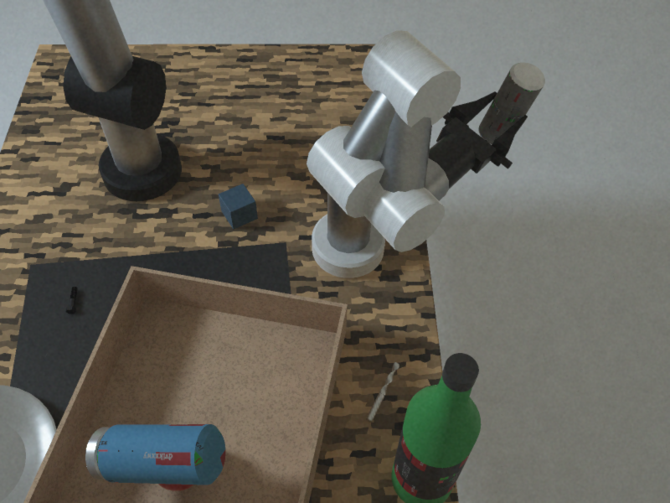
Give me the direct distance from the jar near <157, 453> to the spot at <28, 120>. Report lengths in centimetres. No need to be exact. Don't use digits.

seventy-four centimetres

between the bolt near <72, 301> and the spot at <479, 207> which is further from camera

the spot at <479, 207>

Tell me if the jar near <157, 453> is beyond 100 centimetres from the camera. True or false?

false

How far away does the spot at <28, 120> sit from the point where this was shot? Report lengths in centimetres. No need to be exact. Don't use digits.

one hundred twenty-one centimetres

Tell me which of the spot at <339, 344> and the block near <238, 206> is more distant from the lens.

the block near <238, 206>

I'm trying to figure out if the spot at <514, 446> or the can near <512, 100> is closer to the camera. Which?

the can near <512, 100>

